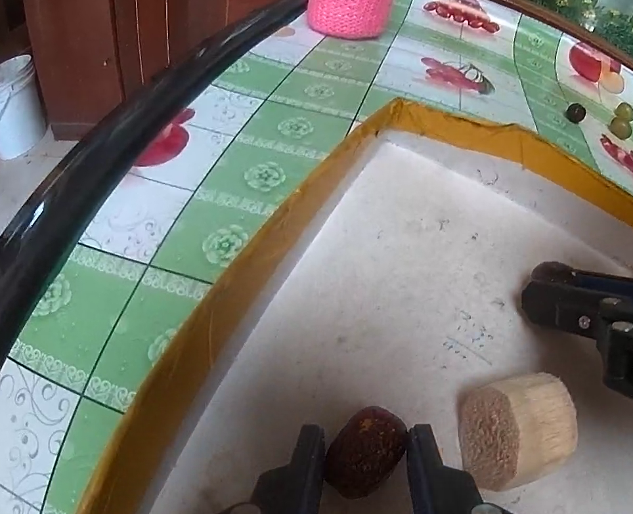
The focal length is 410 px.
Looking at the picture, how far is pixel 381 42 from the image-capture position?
0.343 metres

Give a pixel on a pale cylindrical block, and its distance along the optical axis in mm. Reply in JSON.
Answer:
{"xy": [518, 432], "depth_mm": 100}

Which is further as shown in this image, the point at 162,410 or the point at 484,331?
the point at 484,331

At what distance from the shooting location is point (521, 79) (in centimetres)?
35.8

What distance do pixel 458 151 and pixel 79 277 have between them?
200 mm

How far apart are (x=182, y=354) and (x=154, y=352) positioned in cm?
4.5

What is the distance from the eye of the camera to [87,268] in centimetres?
15.5

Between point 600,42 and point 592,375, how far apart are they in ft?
4.022

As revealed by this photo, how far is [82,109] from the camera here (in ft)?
4.130

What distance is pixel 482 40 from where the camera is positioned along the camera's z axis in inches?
16.03

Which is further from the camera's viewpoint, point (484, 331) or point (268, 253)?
point (484, 331)

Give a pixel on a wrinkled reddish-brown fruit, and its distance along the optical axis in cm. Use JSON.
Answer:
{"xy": [367, 450], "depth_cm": 10.7}

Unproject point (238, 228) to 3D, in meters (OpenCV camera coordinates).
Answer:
(-0.035, -0.013, 0.176)

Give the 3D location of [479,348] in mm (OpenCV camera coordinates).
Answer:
(65, 35, 150)

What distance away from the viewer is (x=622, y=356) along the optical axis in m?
0.084

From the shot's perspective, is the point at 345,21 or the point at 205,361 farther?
the point at 345,21

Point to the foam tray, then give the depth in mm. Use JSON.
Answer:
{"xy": [436, 249], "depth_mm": 180}

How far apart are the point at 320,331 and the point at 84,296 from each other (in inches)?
3.88

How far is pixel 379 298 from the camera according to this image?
0.158 metres

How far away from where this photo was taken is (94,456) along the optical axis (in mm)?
109
